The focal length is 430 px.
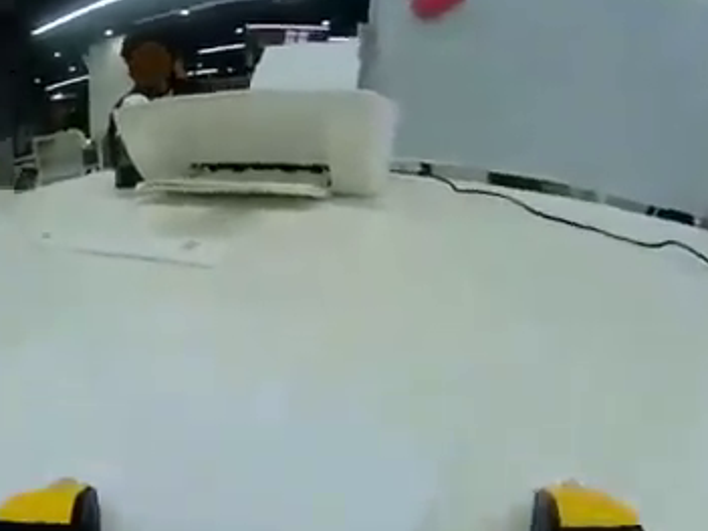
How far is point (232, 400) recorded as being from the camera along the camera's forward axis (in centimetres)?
15.5

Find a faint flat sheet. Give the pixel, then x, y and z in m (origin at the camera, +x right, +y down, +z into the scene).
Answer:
(273, 481), at (-0.024, 0.066, 0.117)

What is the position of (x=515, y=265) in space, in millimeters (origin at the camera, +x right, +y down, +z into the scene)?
(133, -2, 333)

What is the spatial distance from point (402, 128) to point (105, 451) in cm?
82.8

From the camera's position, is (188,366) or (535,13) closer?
(188,366)

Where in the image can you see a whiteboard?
[555, 57]

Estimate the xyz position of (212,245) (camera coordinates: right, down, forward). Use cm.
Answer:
(-12.0, -1.9, 35.0)

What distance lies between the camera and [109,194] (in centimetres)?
62.0

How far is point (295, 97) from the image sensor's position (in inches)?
20.96

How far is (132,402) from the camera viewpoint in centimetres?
14.7

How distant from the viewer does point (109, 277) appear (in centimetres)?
27.2

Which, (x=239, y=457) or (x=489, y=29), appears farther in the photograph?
(x=489, y=29)

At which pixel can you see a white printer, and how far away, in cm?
(253, 138), 59.4 cm

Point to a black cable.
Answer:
(674, 245)

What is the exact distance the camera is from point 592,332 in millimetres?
222

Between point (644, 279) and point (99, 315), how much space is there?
0.43 m

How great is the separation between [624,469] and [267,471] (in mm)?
127

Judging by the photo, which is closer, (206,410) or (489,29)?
(206,410)

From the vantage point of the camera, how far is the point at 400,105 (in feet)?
2.73

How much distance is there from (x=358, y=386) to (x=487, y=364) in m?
0.06

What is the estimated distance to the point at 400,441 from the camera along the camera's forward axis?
138 mm

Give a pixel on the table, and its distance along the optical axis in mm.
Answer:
(517, 360), 192 mm
